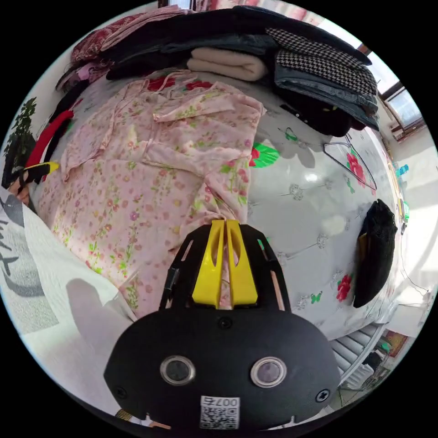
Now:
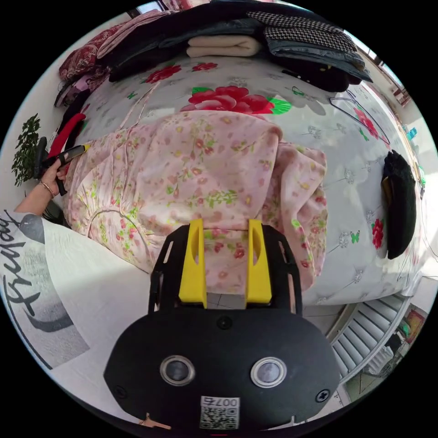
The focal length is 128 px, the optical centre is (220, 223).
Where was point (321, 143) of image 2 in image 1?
[300, 205]
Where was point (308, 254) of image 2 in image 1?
hidden
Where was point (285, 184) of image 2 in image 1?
hidden
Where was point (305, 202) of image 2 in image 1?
hidden
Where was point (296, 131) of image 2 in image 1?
[276, 191]
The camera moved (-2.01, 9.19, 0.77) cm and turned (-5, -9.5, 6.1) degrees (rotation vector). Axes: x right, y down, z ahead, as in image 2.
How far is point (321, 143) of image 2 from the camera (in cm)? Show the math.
Match in image 1: (300, 205)
Lens distortion: too large to triangulate
Estimated depth ≈ 18.3 cm
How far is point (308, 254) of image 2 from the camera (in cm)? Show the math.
Match in image 1: hidden, so can't triangulate
Estimated depth ≈ 13.9 cm
